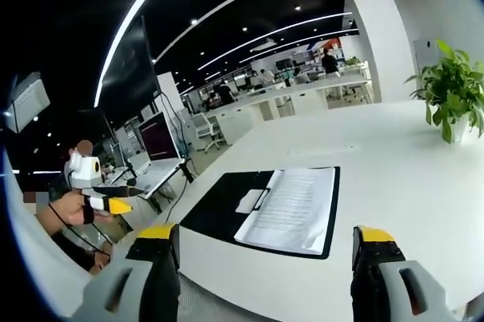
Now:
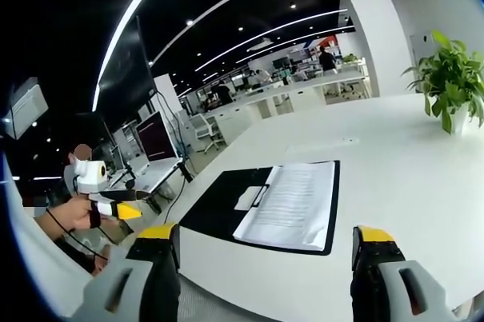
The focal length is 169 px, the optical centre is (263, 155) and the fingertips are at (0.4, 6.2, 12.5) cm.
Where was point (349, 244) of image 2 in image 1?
[349, 245]
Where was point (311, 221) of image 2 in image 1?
[310, 226]
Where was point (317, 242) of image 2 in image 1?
[315, 246]
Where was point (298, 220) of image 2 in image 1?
[297, 224]
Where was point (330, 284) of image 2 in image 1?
[328, 285]
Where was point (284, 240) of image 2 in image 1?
[284, 244]
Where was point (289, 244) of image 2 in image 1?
[288, 248]
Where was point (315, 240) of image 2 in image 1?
[314, 244]
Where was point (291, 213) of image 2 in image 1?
[291, 218]
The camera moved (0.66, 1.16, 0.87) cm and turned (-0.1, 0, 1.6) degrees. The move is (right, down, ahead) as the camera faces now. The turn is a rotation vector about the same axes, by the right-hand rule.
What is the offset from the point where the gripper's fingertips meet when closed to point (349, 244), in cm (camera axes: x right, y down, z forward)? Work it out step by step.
Same point in image 1: (349, 245)
Lens distortion: too large to triangulate
Depth by eye ~ 25.5 cm
Right of the camera ~ 16.1 cm
Down from the camera ~ 16.8 cm
From the fingertips = (right, down, depth) - fingertips = (16.1, 16.8, 25.5) - (0.4, 6.2, 12.5) = (15.7, 10.6, 13.0) cm
Between the fingers? no
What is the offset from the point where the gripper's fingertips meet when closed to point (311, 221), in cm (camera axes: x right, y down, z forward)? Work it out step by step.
Same point in image 1: (310, 226)
Lens distortion: small
With the camera's turn undone = (310, 226) rotated by (0.1, 0, -1.6) degrees = (312, 224)
Disparity in y = 224 - 221 = 3 px, too small to triangulate
Depth by eye ~ 33.0 cm
Right of the camera ~ 10.3 cm
Down from the camera ~ 14.1 cm
From the fingertips = (right, down, depth) - fingertips = (10.3, 14.1, 33.0) - (0.4, 6.2, 12.5) = (9.9, 7.9, 20.5) cm
Between the fingers? no
